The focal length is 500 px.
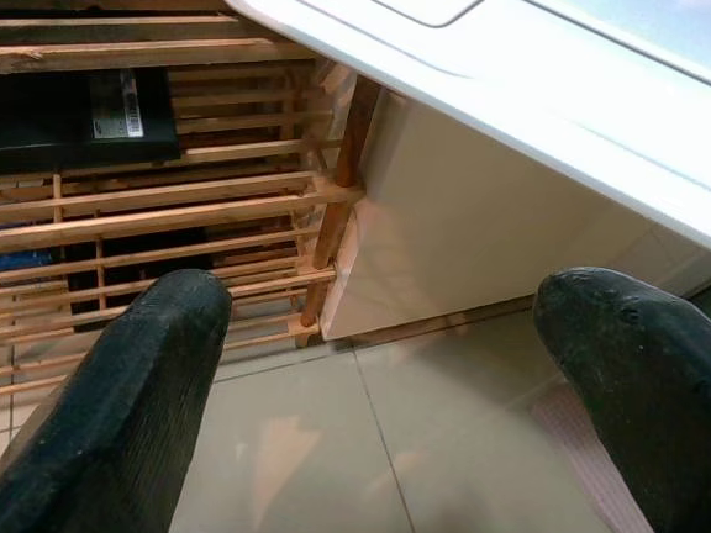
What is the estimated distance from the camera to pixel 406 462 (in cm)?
85.6

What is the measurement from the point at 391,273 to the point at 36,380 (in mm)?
590

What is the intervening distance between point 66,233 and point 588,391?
1.551 feet

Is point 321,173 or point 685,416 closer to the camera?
point 685,416

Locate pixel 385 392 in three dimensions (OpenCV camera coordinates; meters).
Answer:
(0.054, 0.227, 0.904)

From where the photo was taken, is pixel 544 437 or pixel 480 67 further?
pixel 544 437

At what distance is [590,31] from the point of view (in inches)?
8.40

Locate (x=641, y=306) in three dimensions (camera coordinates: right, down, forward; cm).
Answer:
(4.3, 0.6, 7.6)

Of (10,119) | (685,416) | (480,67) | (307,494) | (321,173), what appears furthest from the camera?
(307,494)

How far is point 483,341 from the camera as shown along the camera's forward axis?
0.985 meters

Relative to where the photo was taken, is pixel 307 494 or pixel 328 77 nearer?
pixel 328 77

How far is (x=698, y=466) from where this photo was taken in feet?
0.217

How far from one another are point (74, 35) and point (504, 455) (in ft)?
2.840

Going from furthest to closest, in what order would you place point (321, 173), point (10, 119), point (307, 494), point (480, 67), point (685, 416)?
point (307, 494)
point (321, 173)
point (10, 119)
point (480, 67)
point (685, 416)

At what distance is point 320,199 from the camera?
55.1 centimetres

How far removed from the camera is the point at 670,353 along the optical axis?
6.8cm

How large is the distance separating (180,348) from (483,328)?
972mm

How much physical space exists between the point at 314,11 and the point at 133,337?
206 millimetres

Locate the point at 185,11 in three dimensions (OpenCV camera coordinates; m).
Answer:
(-0.127, -0.191, 0.364)

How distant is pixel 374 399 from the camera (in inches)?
35.27

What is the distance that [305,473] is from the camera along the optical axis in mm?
826

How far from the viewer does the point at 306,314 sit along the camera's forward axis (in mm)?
830

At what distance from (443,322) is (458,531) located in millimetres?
362
